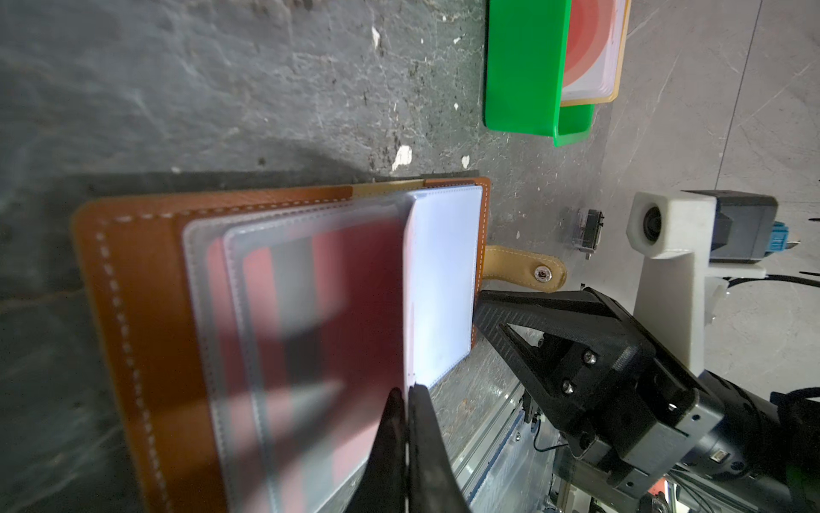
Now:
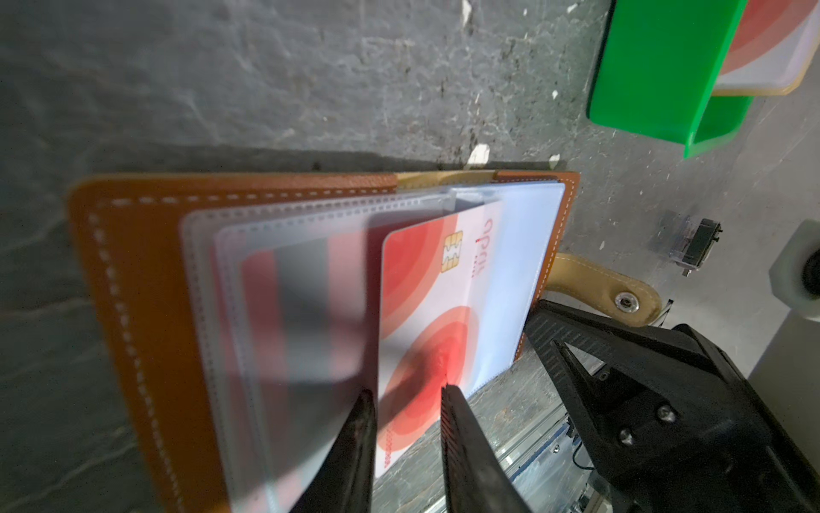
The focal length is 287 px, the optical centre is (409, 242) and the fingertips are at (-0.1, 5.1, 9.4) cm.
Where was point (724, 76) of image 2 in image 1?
[568, 87]
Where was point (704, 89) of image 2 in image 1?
[556, 88]
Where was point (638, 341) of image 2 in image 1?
[558, 306]
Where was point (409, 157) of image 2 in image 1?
[344, 156]
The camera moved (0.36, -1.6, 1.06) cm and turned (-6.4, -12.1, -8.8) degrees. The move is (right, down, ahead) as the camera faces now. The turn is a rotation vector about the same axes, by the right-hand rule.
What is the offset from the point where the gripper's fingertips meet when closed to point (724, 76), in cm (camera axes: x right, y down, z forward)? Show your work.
Match in image 1: (568, 87)
Lens distortion: small, but non-square pixels can throw off triangulation
Depth: about 10.6 cm
Right of the camera: about 11.7 cm
Down from the camera: about -5.7 cm
From the fingertips = (right, down, depth) - fingertips = (11.7, -5.7, 10.6) - (-0.1, 5.1, 9.4) = (11.8, -10.8, 1.2) cm
Between the fingers? no
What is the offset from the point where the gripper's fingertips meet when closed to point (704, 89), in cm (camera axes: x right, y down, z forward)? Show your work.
Match in image 1: (556, 88)
Lens distortion: small, but non-square pixels can throw off triangulation
Depth: about 9.5 cm
Right of the camera: about 9.8 cm
Down from the camera: about -4.7 cm
From the fingertips = (right, down, depth) - fingertips = (9.8, -4.7, 9.5) - (-0.1, 5.1, 9.4) = (9.9, -9.8, 0.1) cm
Between the fingers? no
